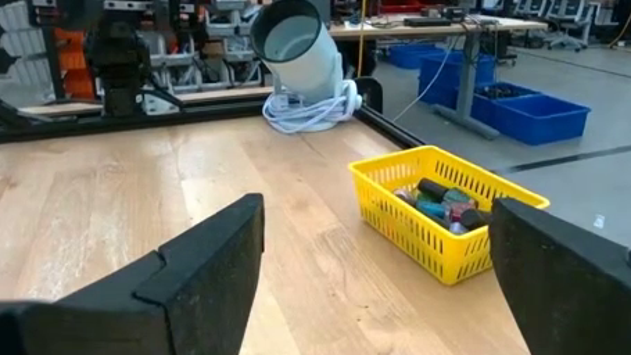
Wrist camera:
finger-to-yellow tray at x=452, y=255 gap:
10 inches
